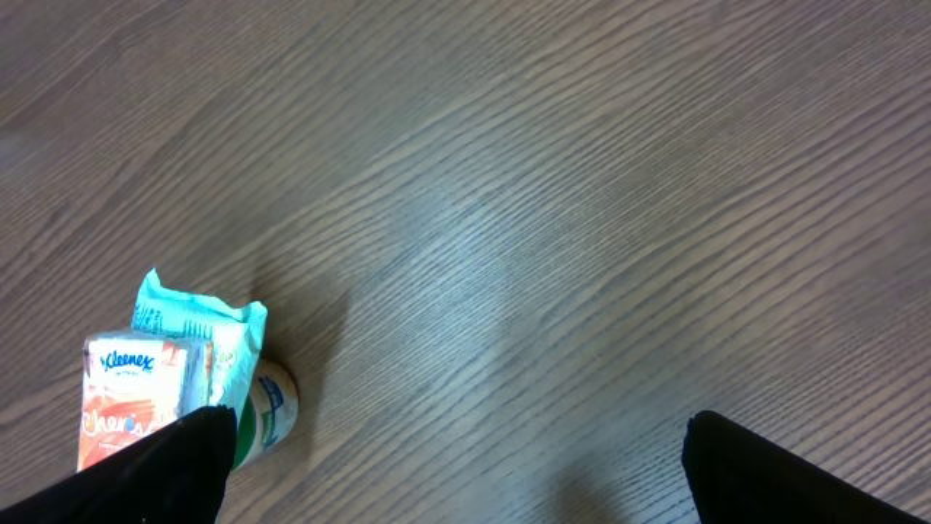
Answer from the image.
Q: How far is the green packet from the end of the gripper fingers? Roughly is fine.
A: 0.22 meters
